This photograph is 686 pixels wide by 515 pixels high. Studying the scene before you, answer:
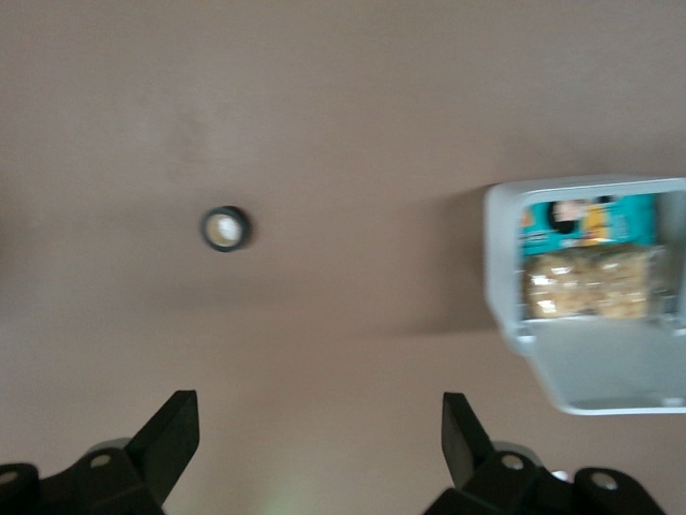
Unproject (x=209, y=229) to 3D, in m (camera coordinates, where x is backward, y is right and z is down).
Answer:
(-0.484, -0.159, -0.039)

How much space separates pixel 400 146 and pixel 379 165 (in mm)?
30

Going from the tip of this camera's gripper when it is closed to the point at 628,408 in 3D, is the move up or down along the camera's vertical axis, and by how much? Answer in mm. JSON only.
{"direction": "down", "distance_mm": 33}

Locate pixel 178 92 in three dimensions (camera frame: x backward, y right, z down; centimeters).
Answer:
(-45.5, -18.5, -18.6)

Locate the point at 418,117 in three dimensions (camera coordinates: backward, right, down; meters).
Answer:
(-0.434, 0.076, -0.151)

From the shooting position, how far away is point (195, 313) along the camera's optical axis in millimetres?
531

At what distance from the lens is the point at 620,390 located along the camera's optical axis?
0.287 metres

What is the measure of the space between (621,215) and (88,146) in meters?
0.555

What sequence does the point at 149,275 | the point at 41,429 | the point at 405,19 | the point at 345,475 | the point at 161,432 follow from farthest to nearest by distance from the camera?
the point at 41,429, the point at 345,475, the point at 149,275, the point at 405,19, the point at 161,432

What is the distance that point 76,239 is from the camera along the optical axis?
521 millimetres

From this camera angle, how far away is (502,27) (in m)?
0.402

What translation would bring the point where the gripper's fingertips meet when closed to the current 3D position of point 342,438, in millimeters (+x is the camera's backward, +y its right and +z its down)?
(-396, 5, 176)

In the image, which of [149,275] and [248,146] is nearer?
[248,146]

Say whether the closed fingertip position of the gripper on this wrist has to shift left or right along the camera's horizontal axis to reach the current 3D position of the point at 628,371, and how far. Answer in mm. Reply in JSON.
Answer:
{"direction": "right", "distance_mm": 219}

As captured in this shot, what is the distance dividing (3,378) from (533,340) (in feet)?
2.327

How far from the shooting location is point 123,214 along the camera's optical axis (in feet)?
1.651

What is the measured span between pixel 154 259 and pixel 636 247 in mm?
509

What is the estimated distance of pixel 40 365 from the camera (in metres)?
0.585

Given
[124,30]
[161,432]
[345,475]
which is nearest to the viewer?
[161,432]

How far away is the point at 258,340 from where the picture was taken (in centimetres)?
53.1

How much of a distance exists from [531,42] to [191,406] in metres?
0.438

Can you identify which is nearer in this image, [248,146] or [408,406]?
[248,146]

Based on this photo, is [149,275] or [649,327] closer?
[649,327]

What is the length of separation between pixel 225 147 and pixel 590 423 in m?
0.551

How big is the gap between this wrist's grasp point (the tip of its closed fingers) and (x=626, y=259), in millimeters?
307

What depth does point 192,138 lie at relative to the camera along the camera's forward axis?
1.534ft

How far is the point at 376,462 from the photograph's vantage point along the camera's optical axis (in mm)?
565
